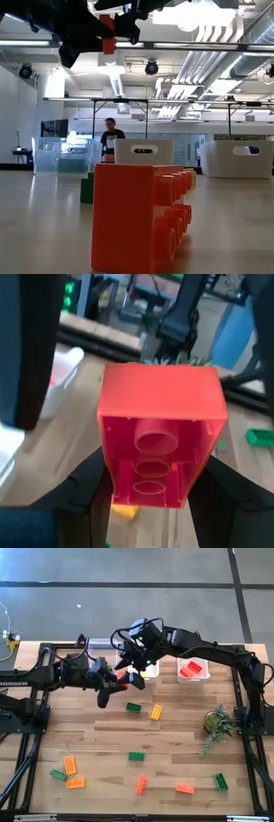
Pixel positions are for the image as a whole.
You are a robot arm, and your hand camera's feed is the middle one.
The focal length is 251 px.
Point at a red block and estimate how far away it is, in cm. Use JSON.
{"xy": [158, 431], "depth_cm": 6.6}
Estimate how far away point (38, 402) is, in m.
0.063
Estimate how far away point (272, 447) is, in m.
0.560
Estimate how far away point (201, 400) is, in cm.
6.4
